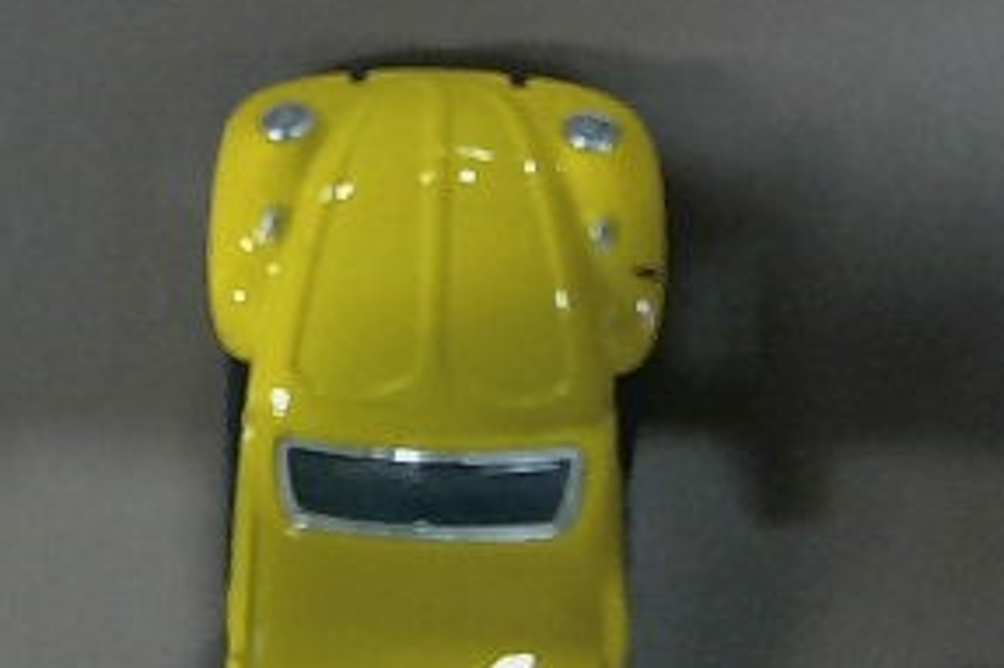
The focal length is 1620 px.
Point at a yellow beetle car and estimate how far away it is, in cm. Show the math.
Position in the image: (425, 505)
Opposite edges: (232, 512), (620, 512)
Size in the image = 620 − 232 = 388 px
Actual size ≈ 3.9 cm
Depth = focal length × actual size / size in the image = 1620 × 3.9 / 388 = 16.3 cm
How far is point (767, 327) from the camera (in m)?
0.190
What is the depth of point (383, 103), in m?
0.174
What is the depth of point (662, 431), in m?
0.193
